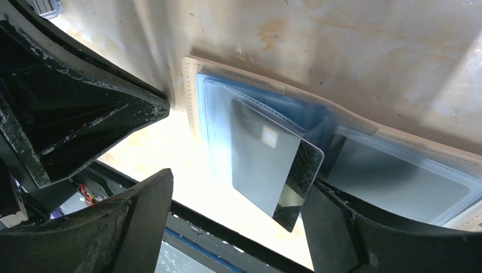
- the depth at the card holder at (239, 74)? Tell me briefly.
- Somewhere near 0.129m.
- Is the card holder at (239, 74) within 0.02m of the gripper's line of approach? (Y/N)
- N
